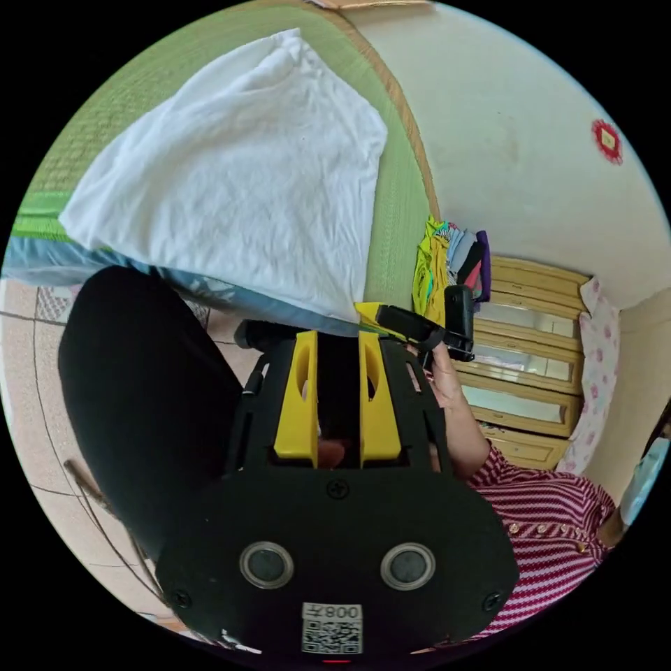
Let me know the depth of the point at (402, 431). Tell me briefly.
The camera is 6.7 cm from the point at (402, 431).
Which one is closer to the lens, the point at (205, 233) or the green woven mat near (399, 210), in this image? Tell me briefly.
The point at (205, 233).
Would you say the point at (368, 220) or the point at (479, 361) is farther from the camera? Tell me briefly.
The farther one is the point at (479, 361).
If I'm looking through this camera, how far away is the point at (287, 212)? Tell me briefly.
Estimated at 17.5 cm.
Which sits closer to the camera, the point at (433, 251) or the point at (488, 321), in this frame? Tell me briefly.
That would be the point at (433, 251).
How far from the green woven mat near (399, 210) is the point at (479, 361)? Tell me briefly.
166.1 cm
